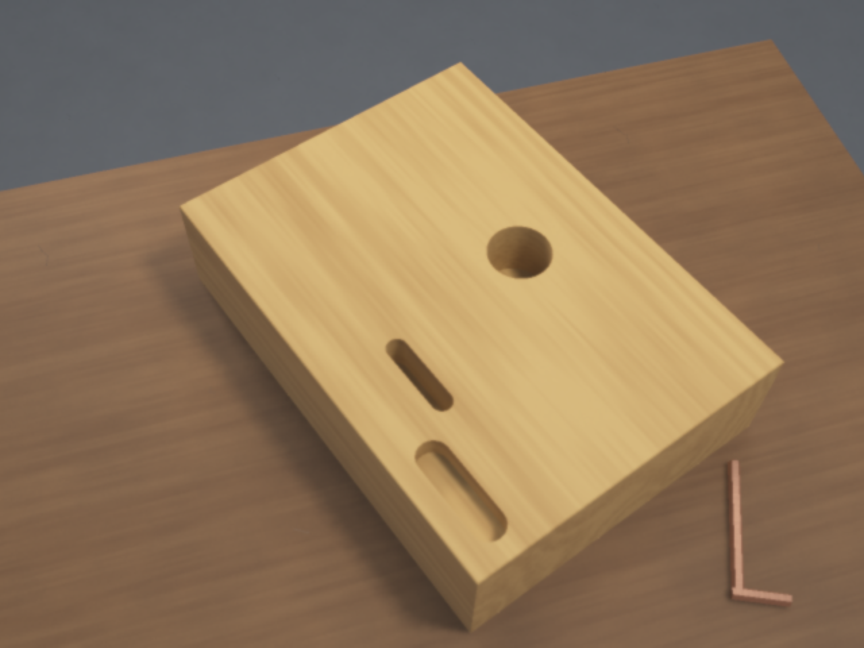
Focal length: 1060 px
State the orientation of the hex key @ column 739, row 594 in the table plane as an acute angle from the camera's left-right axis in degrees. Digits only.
83
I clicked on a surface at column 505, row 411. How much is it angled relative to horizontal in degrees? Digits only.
0
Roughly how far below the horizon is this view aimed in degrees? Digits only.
56
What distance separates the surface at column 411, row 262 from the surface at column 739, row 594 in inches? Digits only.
7
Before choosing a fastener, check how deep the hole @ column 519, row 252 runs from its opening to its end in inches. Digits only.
1
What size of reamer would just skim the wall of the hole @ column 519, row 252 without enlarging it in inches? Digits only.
1
